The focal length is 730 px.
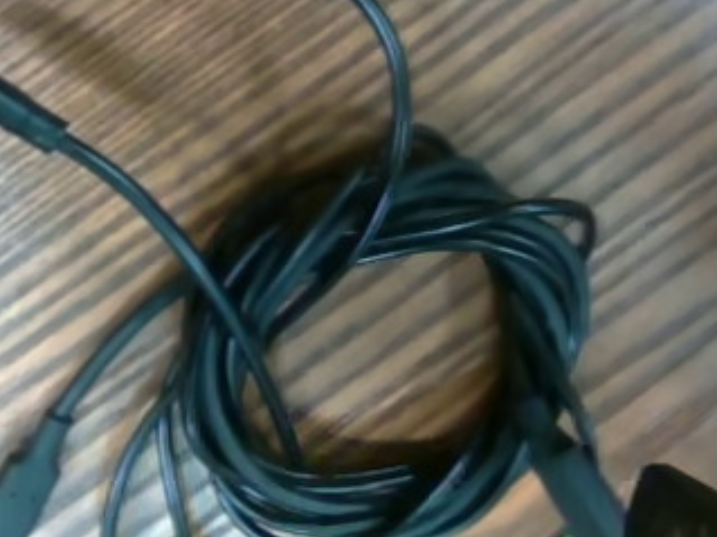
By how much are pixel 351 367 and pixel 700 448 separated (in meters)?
0.10

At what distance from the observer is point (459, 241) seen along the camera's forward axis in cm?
15.4

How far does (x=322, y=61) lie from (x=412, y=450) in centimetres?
9.5

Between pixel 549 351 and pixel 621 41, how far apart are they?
0.07 m

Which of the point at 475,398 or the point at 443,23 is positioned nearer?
the point at 443,23

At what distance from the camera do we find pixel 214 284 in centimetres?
14.0

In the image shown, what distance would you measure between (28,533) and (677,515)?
0.13 meters

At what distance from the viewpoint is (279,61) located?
0.15m

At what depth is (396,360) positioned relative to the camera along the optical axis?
174 mm

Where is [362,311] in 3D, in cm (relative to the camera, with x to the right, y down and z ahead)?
(0.1, 1.0, 16.7)

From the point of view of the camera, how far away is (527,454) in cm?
17.1

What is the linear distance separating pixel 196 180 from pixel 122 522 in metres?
0.08

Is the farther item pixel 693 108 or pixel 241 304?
pixel 693 108

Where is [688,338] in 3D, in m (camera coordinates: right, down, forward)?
(0.083, 0.018, 0.195)

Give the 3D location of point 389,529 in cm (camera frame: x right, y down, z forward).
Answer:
(0.6, 5.8, 16.5)

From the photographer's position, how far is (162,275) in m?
0.15

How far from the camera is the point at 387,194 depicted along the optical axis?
144 millimetres

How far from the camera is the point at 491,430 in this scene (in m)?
0.17

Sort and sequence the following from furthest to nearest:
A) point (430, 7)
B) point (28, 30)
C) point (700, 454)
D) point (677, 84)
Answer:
point (700, 454) → point (677, 84) → point (430, 7) → point (28, 30)

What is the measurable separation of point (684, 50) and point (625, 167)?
29mm

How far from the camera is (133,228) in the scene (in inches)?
5.85

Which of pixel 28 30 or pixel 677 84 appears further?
pixel 677 84

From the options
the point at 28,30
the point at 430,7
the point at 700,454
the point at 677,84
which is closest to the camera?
the point at 28,30
